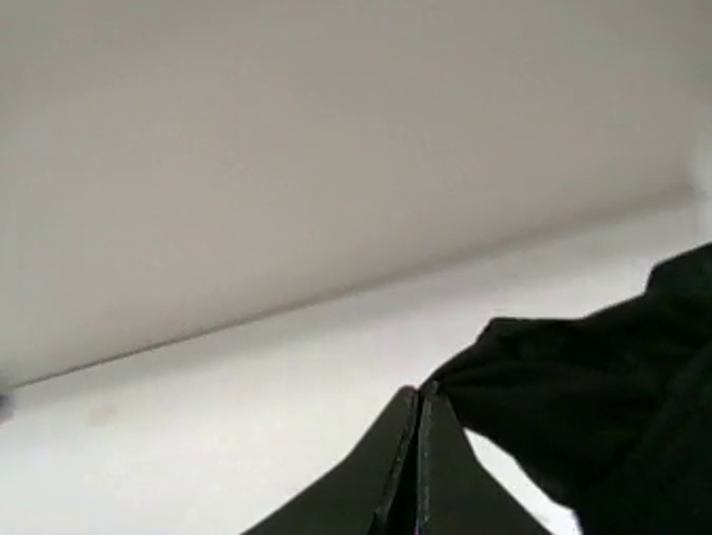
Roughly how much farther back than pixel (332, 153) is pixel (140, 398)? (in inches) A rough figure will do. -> 11
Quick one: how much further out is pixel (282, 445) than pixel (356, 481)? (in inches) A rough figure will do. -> 25
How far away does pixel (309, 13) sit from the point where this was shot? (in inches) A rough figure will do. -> 17
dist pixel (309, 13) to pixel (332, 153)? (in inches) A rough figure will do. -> 5
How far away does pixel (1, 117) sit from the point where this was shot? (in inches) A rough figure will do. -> 21
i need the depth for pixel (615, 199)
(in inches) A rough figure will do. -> 24
